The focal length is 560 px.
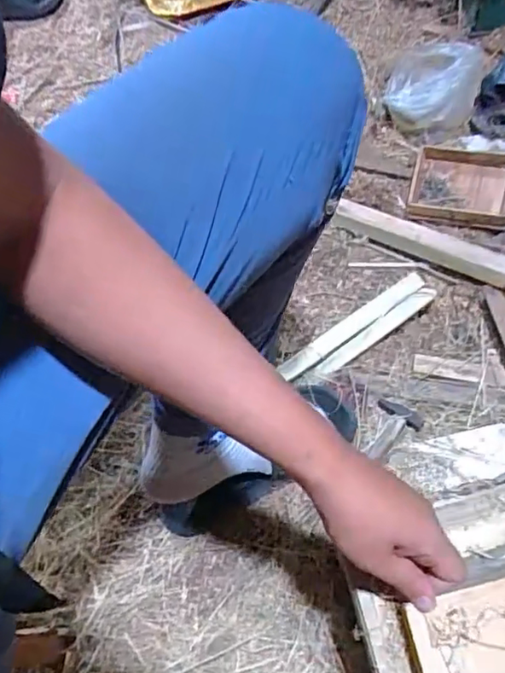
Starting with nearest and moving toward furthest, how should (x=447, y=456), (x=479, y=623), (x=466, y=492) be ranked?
1. (x=479, y=623)
2. (x=466, y=492)
3. (x=447, y=456)

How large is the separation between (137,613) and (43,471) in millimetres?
369

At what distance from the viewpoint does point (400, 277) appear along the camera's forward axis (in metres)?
0.87

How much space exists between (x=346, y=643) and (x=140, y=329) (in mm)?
445

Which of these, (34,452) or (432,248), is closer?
(34,452)

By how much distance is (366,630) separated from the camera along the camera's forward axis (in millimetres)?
432

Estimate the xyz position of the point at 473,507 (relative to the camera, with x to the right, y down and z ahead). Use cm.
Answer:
(19.1, 14.7, 46.4)

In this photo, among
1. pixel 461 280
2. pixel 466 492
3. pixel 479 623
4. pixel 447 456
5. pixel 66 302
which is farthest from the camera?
pixel 461 280

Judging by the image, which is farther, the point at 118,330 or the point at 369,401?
the point at 369,401

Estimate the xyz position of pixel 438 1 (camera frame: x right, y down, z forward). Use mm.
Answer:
(384, -690, 1147)

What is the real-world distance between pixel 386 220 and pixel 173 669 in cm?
70.6

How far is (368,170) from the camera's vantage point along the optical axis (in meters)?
0.95

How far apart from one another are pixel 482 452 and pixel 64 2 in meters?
1.28

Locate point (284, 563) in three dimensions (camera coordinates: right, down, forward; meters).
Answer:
(0.040, 0.277, 0.673)

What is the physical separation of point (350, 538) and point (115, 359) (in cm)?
19.1

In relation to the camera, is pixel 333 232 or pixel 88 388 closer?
pixel 88 388

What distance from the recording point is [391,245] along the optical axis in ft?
2.95

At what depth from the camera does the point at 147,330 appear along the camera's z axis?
13.52 inches

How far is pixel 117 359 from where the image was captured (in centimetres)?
34.7

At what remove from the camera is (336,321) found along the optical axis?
853mm

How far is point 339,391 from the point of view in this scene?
31.03 inches

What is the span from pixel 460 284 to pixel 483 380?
159mm

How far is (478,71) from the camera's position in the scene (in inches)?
36.59
